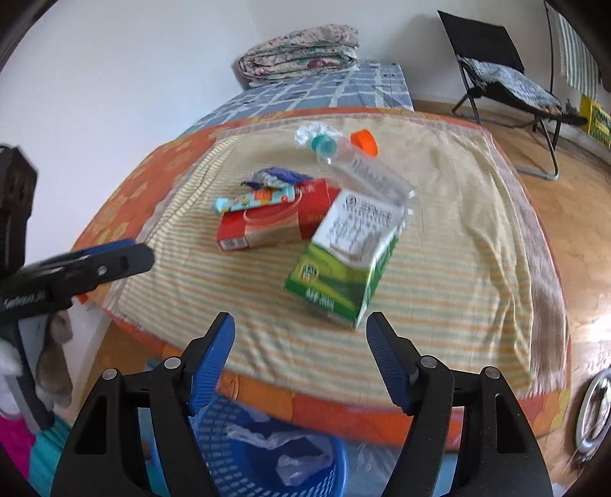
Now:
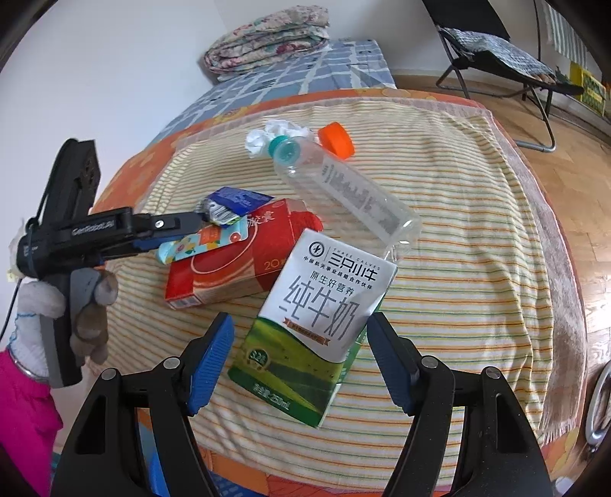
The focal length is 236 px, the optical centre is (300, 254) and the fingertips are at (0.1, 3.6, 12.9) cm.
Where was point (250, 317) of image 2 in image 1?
[293, 256]
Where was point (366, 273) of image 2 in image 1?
[385, 216]
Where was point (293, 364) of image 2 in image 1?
[335, 275]
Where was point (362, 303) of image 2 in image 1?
[382, 235]
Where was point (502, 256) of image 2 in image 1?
[486, 231]
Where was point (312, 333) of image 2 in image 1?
[349, 253]
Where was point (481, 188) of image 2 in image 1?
[473, 187]
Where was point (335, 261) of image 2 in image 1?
[364, 208]
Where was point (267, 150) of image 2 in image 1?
[310, 144]
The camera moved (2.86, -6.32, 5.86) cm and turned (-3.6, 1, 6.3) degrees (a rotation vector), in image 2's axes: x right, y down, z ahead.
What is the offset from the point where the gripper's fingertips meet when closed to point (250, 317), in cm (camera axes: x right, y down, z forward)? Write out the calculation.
Same point in image 1: (293, 256)
Lens distortion: small
With the camera's turn undone = (293, 256) rotated by (3.6, -1, -6.3) degrees = (288, 242)
Disparity in y = 242 - 317 = -75 px
Pixels from centre = 242 - 254 = -12 px
Depth = (focal length × move down - pixels from centre × move ahead) / disparity = (236 × (-6.32) - (-12) × 5.86) / (-75) = (-1491.52 - (-70.32)) / (-75) = -1421.2 / (-75) = 18.9 cm
Right of the camera ≈ -4.2 cm
Down from the camera ≈ 5.3 cm
From the fingertips = (right, down, depth) - fingertips = (-4.2, 5.3, 18.9) - (0.1, 3.6, 12.9) = (-4.3, 1.7, 6.0) cm
Would closing now pinch that exact spot? no
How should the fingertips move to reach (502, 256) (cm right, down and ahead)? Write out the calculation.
Same point in image 1: (486, 231)
Lens distortion: too large to triangulate
Depth by eye ≈ 15.0 cm
Right of the camera ≈ 17.7 cm
Down from the camera ≈ 0.2 cm
From the fingertips = (right, down, depth) - fingertips = (17.7, 0.2, 15.0) - (0.1, 3.6, 12.9) = (17.6, -3.4, 2.1) cm
Would closing now pinch that exact spot? no
